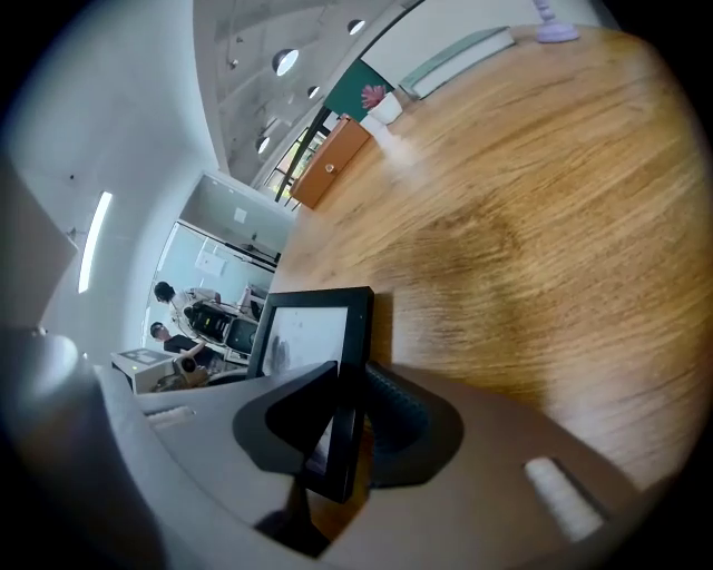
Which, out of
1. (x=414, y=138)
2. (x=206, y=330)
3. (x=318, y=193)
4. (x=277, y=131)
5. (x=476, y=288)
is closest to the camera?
(x=476, y=288)

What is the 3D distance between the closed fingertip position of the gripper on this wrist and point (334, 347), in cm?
1.6

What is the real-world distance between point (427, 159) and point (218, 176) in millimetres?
3648

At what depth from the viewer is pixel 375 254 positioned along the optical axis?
0.486 ft

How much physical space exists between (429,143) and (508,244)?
15.4 cm

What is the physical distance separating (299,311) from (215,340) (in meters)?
1.727

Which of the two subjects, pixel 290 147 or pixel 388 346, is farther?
pixel 290 147

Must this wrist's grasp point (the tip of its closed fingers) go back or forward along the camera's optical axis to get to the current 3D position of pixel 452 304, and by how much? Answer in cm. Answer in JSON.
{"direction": "back", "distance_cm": 2.5}

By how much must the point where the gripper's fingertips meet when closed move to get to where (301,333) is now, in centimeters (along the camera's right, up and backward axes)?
(-3.8, 0.9, -2.6)

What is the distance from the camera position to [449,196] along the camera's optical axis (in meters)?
0.105

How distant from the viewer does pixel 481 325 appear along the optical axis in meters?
0.066

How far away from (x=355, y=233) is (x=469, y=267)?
13.5 cm

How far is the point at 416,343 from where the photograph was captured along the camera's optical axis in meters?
0.089

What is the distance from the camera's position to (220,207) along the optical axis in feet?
8.510

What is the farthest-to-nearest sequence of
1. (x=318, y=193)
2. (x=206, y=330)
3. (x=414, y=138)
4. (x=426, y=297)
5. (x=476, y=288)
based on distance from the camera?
(x=206, y=330)
(x=318, y=193)
(x=414, y=138)
(x=426, y=297)
(x=476, y=288)

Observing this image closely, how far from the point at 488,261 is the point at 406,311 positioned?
0.056 m

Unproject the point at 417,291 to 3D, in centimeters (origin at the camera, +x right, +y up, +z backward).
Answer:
(3.9, -0.6, -10.2)

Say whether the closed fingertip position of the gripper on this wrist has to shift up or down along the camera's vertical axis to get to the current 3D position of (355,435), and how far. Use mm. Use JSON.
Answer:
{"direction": "down", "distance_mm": 59}

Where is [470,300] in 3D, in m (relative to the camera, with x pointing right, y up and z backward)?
(0.058, -0.010, -0.075)

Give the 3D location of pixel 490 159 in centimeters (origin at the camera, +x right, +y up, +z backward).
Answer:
(9.6, 8.6, -8.4)

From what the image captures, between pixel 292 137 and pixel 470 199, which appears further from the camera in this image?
pixel 292 137

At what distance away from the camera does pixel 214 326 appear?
122.8cm

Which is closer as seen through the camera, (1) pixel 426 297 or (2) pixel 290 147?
(1) pixel 426 297

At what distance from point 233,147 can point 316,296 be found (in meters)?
5.656

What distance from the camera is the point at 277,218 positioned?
296.6 centimetres

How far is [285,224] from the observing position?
10.108 feet

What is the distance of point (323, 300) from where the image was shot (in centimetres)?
13.5
